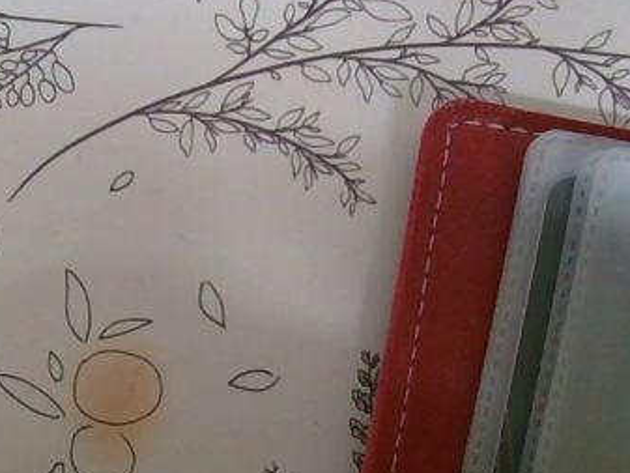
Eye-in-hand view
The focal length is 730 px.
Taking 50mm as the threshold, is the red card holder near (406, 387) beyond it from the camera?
yes

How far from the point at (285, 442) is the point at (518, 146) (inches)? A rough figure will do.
Looks like 2in.

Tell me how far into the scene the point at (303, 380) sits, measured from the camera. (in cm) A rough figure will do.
Approximately 10cm.

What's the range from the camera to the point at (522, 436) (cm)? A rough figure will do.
Close to 10cm.

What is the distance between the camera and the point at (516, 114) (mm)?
105mm.

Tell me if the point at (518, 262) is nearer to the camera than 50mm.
no

